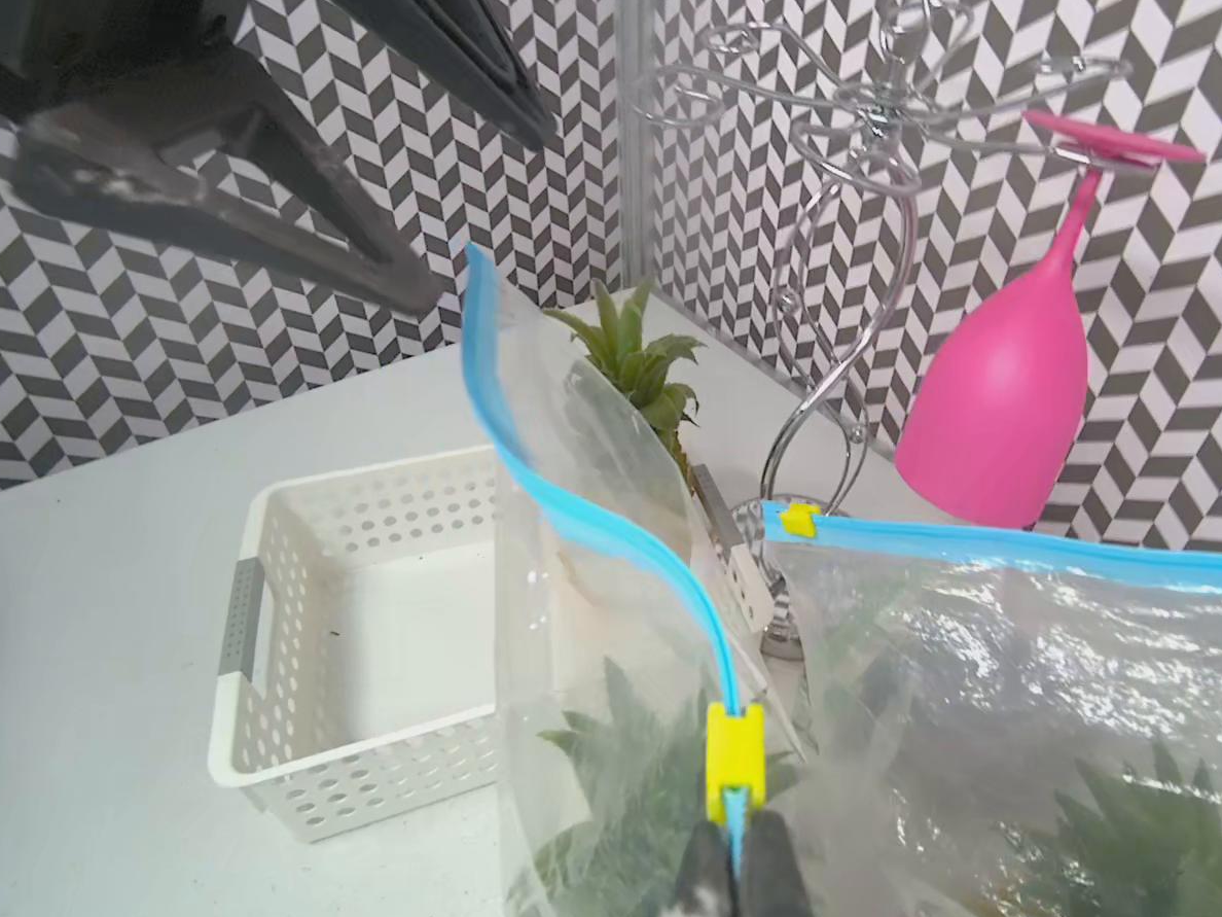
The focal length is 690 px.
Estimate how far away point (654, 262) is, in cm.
86.2
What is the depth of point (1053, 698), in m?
0.187
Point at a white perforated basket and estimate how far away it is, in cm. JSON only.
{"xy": [357, 706], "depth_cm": 43.5}
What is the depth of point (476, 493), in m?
0.522
